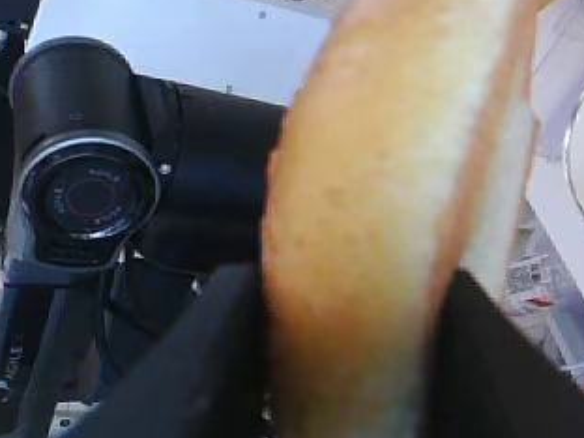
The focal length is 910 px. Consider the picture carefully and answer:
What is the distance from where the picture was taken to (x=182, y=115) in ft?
1.47

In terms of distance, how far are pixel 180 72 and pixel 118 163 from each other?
632 millimetres

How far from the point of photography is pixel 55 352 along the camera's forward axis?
51.6 centimetres

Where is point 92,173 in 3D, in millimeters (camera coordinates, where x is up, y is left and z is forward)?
(21, 89, 413)

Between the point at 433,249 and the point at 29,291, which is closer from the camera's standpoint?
the point at 433,249

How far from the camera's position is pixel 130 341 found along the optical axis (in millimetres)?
590

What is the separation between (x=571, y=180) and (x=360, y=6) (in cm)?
21.0

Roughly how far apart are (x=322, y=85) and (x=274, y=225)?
0.70 inches

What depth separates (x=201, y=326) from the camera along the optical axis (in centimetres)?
10.1

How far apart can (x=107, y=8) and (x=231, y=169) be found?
0.56 metres

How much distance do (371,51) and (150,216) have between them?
13.59 inches

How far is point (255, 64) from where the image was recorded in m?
1.05

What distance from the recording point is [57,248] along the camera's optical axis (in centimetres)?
43.2

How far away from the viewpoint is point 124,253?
0.48m

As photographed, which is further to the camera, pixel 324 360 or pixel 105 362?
pixel 105 362

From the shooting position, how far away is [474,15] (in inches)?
4.10

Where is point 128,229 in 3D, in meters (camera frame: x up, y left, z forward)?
(-0.004, 0.076, 0.434)

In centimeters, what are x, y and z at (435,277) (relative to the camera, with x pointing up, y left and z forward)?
(-0.7, -1.6, 10.4)

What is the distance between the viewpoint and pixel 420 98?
10.1 centimetres

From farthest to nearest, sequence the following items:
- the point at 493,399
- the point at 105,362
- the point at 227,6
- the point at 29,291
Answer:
the point at 227,6 → the point at 105,362 → the point at 29,291 → the point at 493,399

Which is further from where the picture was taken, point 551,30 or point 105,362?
point 105,362

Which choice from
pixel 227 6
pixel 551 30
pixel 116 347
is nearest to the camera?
pixel 551 30
